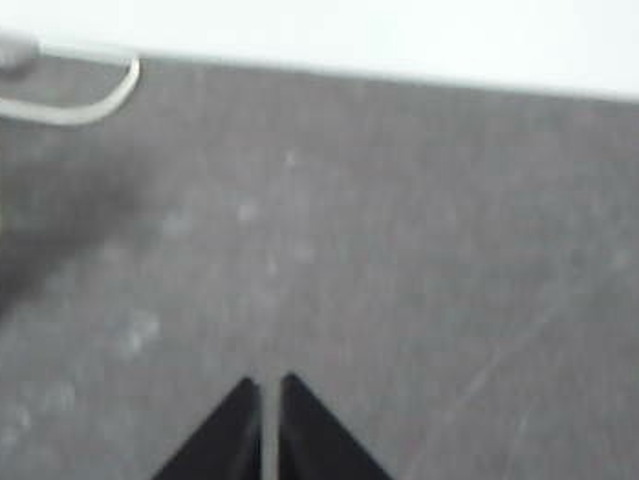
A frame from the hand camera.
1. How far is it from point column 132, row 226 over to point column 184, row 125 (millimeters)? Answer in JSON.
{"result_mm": 157}
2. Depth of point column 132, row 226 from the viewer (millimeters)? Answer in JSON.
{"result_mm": 456}
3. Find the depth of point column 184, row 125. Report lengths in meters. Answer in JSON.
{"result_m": 0.594}
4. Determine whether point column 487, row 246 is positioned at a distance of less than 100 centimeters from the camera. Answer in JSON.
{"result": true}
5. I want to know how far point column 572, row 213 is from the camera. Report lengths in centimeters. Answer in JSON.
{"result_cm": 51.9}
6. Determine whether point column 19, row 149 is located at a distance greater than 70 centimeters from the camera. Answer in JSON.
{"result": false}
